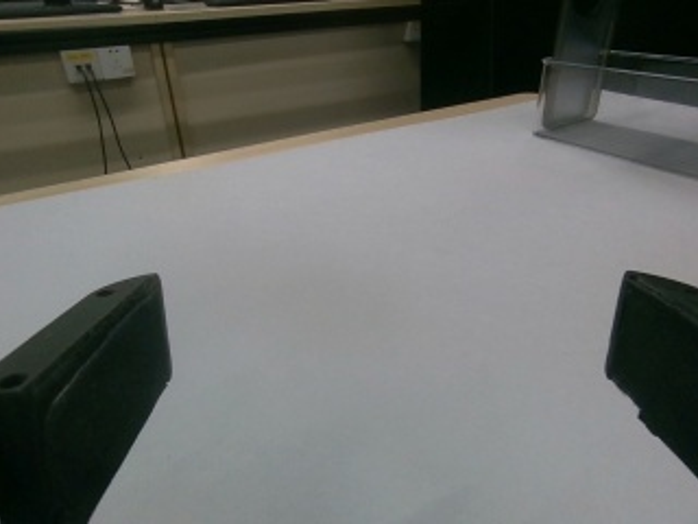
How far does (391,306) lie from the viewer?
0.796 feet

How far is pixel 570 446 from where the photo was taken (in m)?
0.172

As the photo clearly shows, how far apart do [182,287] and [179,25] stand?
1.241 metres

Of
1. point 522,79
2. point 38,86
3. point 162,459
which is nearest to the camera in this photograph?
point 162,459

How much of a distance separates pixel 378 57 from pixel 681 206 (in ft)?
5.136

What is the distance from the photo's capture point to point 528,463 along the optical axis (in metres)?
0.166

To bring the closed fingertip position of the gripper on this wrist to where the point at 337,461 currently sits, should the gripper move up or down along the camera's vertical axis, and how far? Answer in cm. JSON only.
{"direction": "down", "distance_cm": 6.4}

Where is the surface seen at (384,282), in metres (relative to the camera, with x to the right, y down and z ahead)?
(0.020, 0.011, 0.262)

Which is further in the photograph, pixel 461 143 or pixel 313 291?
pixel 461 143

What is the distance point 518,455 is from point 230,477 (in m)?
0.101

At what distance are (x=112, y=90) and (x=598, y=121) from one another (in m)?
1.238

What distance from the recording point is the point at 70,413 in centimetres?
6.2

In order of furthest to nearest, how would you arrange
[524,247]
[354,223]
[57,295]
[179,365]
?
[354,223] → [524,247] → [57,295] → [179,365]

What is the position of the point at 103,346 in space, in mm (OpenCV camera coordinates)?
(-37, 13, 70)

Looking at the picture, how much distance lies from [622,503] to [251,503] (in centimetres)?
12.0

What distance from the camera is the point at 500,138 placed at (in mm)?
480

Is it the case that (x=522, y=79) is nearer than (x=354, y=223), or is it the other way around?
(x=354, y=223)

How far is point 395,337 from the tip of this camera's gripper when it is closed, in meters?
0.115

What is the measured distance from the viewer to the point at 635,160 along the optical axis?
16.30 inches

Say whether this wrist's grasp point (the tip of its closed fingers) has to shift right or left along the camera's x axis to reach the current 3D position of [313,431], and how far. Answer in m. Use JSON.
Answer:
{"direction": "left", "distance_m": 0.022}

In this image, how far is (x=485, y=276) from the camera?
0.871ft

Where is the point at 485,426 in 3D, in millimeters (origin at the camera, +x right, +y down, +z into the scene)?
(51, 62, 179)

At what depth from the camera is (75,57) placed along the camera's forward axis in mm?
1176

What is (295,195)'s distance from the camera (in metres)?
0.365

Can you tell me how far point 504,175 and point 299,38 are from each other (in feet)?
4.402

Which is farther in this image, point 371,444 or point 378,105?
point 378,105

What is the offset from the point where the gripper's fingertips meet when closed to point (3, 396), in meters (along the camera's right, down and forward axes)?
(-0.050, 0.010, -0.057)
